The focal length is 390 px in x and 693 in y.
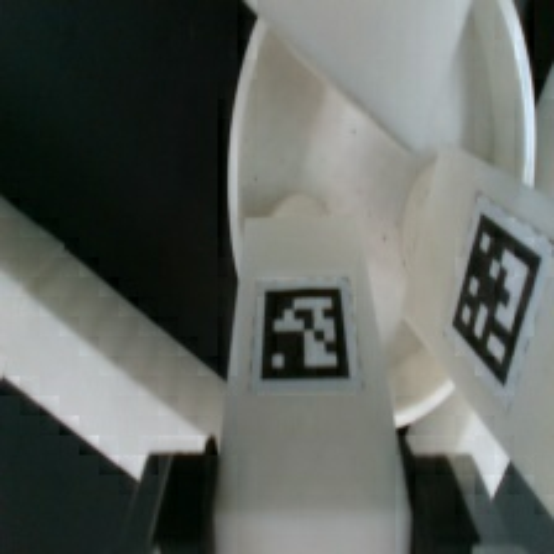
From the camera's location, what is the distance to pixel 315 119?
149 mm

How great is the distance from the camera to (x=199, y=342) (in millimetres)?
170

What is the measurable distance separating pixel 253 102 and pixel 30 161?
0.09 metres

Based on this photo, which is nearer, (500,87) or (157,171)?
(500,87)

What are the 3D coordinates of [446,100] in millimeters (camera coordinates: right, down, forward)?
(63, -37, 149)

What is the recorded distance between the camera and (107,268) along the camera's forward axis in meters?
0.16

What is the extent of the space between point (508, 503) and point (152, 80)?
19.6cm

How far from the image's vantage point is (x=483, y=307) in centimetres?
11.0

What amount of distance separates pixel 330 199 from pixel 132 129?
0.261 ft

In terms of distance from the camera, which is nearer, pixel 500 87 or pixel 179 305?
pixel 500 87

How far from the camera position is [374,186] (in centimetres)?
15.5

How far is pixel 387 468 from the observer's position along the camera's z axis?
70 mm

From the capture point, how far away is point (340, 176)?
154 millimetres

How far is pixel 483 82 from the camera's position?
145 mm

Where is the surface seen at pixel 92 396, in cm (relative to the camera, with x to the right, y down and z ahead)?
(-6.8, 2.5, 14.1)

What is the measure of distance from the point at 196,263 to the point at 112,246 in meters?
0.03

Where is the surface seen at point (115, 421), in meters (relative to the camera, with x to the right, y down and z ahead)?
(-0.061, 0.031, 0.143)

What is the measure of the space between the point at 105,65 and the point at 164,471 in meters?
0.11

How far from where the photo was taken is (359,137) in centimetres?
15.1

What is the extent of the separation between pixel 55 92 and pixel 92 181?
23 millimetres
